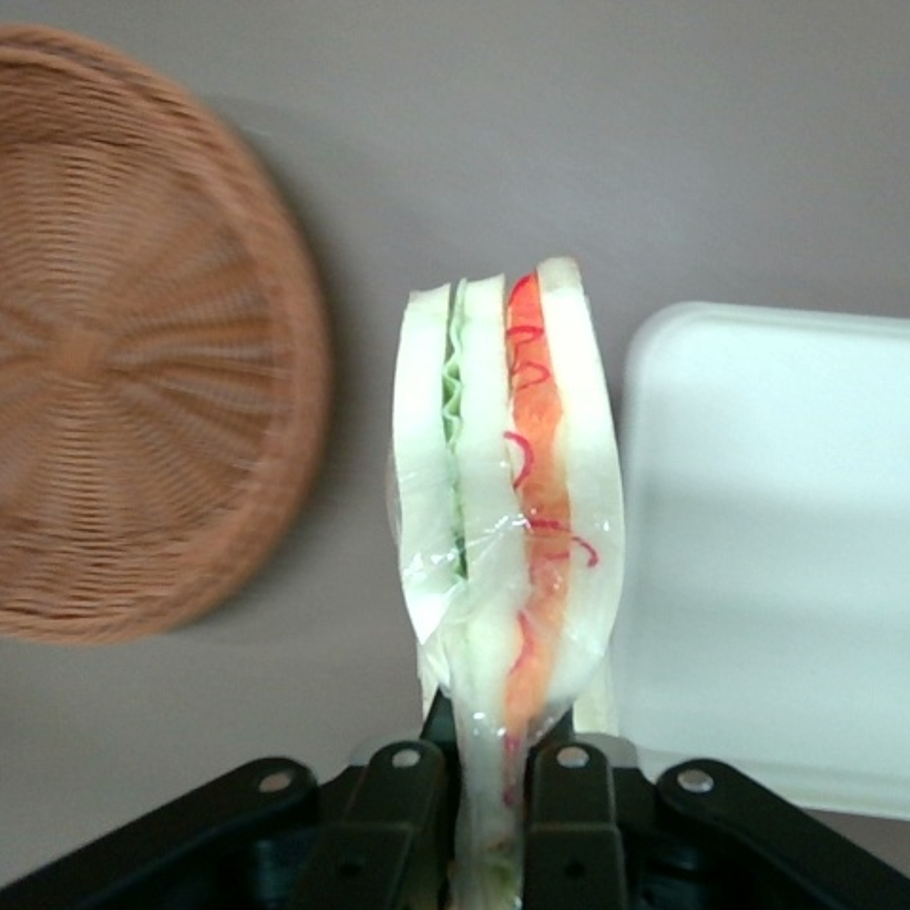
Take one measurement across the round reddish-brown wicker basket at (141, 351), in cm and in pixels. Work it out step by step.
Physical size ≈ 26.7 cm
Opposite edges: (141, 67), (141, 634)
Size in the image = 634 - 67 = 567 px
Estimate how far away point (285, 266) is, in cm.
32.9
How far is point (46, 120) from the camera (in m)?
0.36
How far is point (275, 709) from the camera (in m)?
0.43
